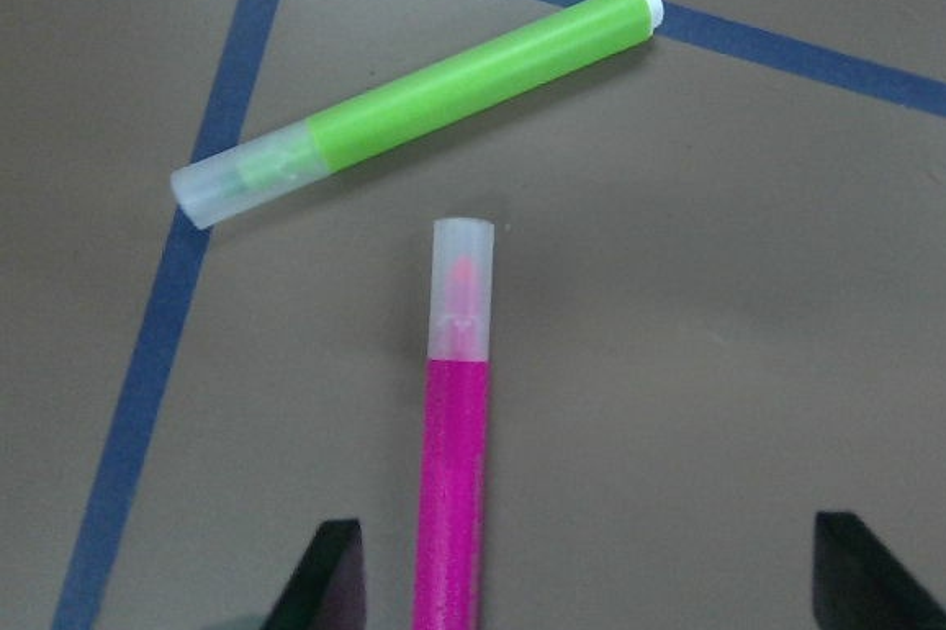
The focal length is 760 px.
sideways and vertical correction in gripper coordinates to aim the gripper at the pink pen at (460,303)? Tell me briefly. Move 2.8 centimeters left and 4.4 centimeters up.
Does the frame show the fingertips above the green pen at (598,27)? No.
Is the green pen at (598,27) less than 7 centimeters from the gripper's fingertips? no
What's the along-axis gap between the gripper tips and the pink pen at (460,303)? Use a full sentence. The along-axis distance from the fingertips to the pink pen at (460,303) works out to 3.2 centimeters.
